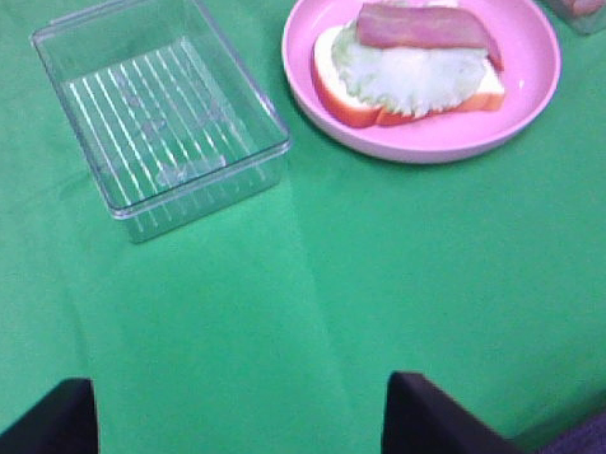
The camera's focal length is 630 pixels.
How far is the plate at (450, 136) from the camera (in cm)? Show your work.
Real size: about 20.4 cm
Edges: (285, 69), (559, 69)
Size in pixels = 559 - 285 = 274 px
Distance from the camera = focal length * real size / size in pixels = 630 * 20.4 / 274 = 46.9 cm
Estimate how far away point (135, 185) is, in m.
0.47
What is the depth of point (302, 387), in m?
0.39
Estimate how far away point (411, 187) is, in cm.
46.3
